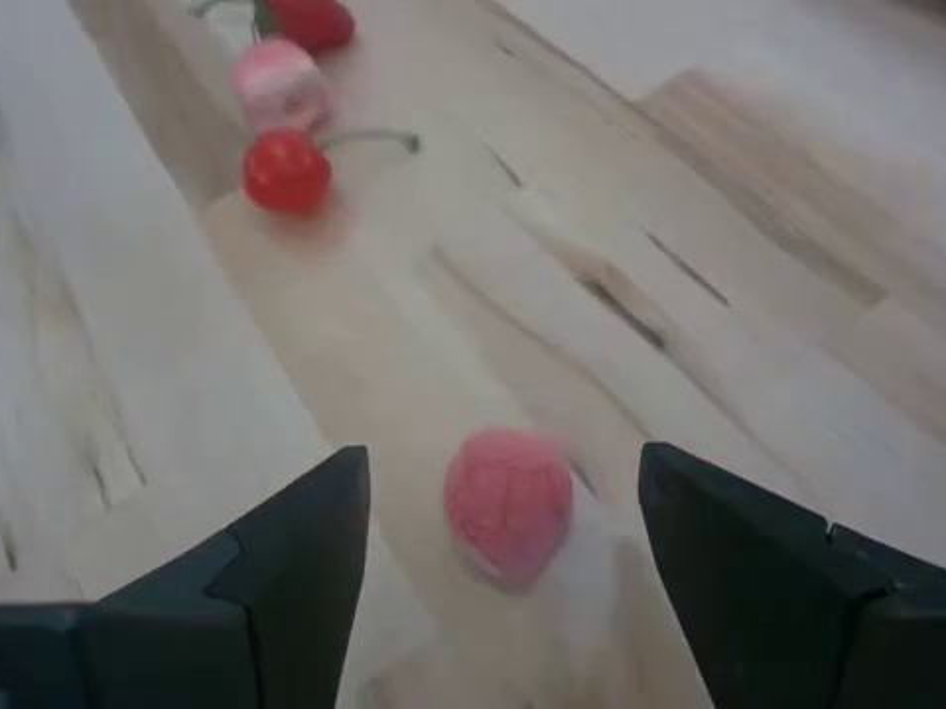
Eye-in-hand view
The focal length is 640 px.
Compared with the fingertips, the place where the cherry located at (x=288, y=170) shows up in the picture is higher.
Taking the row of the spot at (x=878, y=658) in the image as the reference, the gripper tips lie above it.
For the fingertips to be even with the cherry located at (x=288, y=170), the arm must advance 9.3 cm.
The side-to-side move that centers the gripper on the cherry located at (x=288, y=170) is 5.6 cm left.
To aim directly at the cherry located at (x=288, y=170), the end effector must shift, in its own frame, up.
